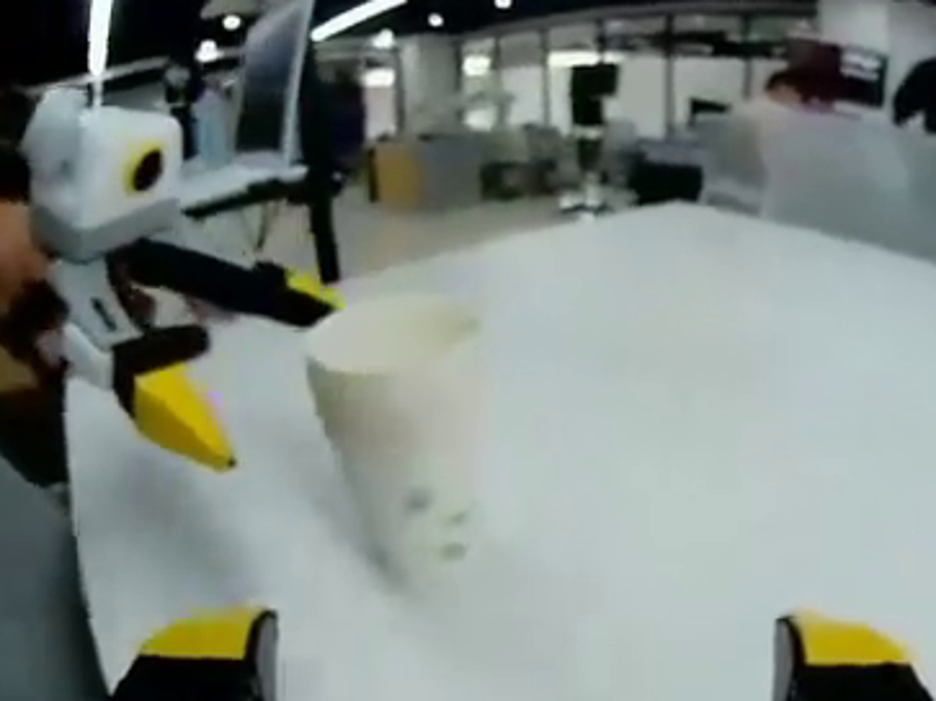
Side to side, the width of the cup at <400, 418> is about 5.7 centimeters.
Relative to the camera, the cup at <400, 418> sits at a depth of 19.1 centimeters.
